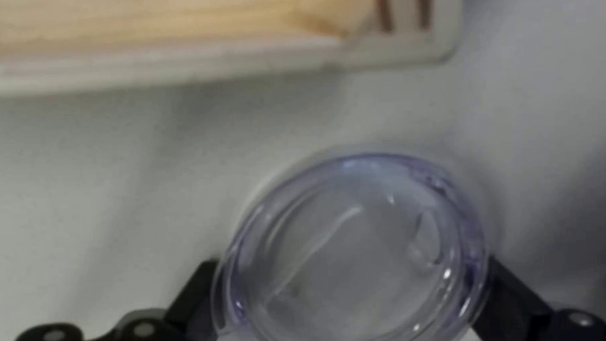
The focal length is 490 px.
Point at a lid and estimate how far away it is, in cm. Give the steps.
Position in the image: (353, 272)
Edges: (242, 223), (480, 302)
Size in pixels = sqrt((480 - 242)^2 + (302 - 223)^2) = 251 px
Physical size: about 7.5 cm
Depth = focal length * physical size / size in pixels = 490 * 7.5 / 251 = 14.6 cm
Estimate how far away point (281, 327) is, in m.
0.165
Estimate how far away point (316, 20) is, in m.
0.091
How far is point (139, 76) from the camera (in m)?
0.070
